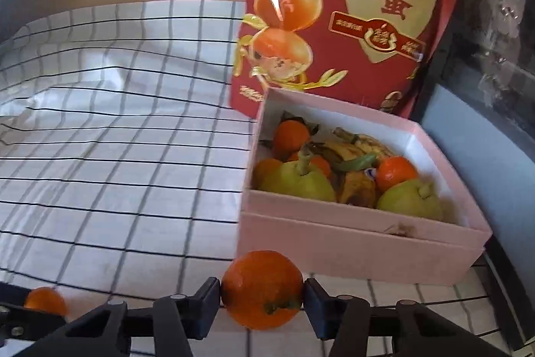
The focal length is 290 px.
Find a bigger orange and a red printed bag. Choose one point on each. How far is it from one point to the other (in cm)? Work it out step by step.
Bigger orange: pixel (262, 289), depth ≈ 11.9 cm
Red printed bag: pixel (337, 32), depth ≈ 26.3 cm
Difference in the image plane ≈ 25.3 cm
Depth difference = 26.3 - 11.9 = 14.4 cm
Straight-line distance = sqrt(difference in the image plane^2 + depth difference^2) = sqrt(25.3^2 + 14.4^2) = 29.1 cm
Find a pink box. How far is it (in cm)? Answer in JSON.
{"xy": [356, 253], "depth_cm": 18.2}
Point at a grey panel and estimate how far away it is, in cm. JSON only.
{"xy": [501, 196], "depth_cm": 20.1}
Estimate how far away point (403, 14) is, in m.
0.230
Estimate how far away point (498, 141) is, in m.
0.205
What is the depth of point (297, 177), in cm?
18.0
